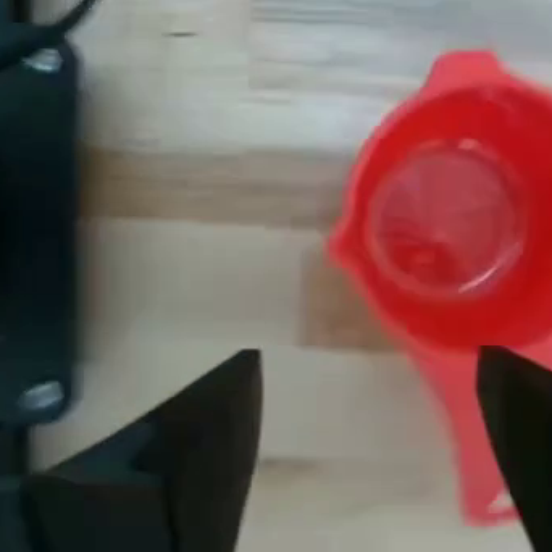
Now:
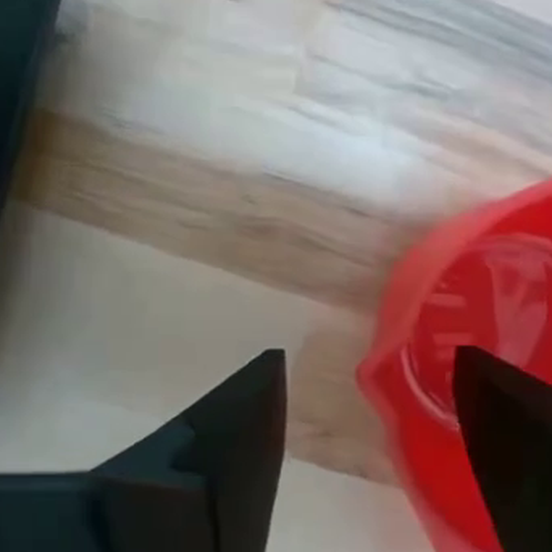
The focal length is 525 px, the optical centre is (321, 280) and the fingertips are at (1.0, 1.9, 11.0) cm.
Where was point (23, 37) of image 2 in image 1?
[63, 103]
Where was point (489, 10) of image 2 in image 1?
out of view
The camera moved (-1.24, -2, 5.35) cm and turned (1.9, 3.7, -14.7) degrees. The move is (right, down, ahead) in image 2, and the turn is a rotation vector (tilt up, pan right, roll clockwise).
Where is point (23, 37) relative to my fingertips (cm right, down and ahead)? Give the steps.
In image 1: (63, 103)
Lens distortion: small
Without the rotation = (63, 103) rotated by (-1.9, -3.7, 14.7) degrees = (77, 52)
Disparity in x = 77 − 23 = 54 px
Pixels from centre = 77 − 321 = -244 px
Depth = (focal length × move right − pixels from centre × move ahead) / disparity = (525 × (-1.24) − (-244) × 5.35) / 54 = (-651 − (-1305.4)) / 54 = 654.4 / 54 = 12.1 cm
Right of the camera = (x − centre x) × depth / focal length = (23 − 321) × 12.1 / 525 = -6.9 cm
Down from the camera = (y − centre y) × depth / focal length = (37 − 280) × 12.1 / 525 = -5.6 cm
Offset = (right, down, depth) − fingertips = (-6.9, -5.6, 12.1) − (1.0, 1.9, 11.0) = (-7.9, -7.5, 1.1) cm
Between the fingers? no
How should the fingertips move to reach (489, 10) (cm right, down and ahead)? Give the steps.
In image 1: out of view, so can't triangulate
Depth ≈ 13.0 cm
Right of the camera = (x − centre x) × depth / focal length = (489 − 321) × 13.0 / 525 = 4.2 cm
Down from the camera = (y − centre y) × depth / focal length = (10 − 280) × 13.0 / 525 = -6.7 cm
Offset = (right, down, depth) − fingertips = (4.2, -6.7, 13.0) − (1.0, 1.9, 11.0) = (3.2, -8.6, 2.0) cm
Between the fingers? no
